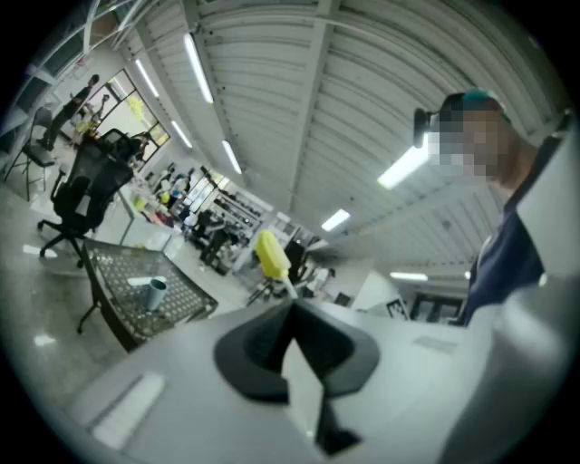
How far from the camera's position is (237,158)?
123.03 inches

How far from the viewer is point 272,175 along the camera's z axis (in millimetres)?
3369

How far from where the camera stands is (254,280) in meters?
4.208

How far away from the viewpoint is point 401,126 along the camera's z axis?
97.7cm

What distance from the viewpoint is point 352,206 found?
2646mm

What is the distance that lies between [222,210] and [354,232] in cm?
395.3

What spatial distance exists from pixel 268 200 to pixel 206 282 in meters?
3.221

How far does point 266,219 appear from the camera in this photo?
4.600 metres

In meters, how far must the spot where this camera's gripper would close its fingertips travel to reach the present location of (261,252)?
0.145

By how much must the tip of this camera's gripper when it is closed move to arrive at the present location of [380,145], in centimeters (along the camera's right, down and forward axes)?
(106.0, -111.0, 120.9)

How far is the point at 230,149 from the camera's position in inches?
102.82

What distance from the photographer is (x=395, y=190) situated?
1.710 metres

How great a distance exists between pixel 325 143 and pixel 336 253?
4591 mm

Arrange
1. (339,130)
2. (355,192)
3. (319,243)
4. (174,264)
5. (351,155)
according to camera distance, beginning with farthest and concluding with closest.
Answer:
(319,243) → (355,192) → (351,155) → (339,130) → (174,264)

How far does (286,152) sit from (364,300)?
4.237 meters

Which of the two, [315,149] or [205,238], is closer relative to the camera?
[315,149]

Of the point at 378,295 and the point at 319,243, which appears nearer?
the point at 378,295

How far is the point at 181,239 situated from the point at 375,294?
570.2 cm

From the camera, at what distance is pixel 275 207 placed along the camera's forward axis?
180.51 inches

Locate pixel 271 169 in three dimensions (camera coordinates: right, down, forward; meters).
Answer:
(-0.500, -1.549, 3.128)

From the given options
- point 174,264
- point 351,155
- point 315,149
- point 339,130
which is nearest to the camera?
point 174,264

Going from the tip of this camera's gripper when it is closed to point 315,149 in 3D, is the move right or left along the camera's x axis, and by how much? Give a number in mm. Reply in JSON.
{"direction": "right", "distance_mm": 372}

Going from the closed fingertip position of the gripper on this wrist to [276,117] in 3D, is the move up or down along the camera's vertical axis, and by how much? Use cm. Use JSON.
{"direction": "up", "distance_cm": 185.1}

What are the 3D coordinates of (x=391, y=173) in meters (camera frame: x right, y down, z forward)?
(1.053, -0.628, 1.200)

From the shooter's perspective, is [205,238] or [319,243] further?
[319,243]

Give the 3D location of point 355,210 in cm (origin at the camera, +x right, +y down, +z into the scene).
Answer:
(134.4, -46.0, 270.7)

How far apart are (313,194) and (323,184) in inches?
20.21
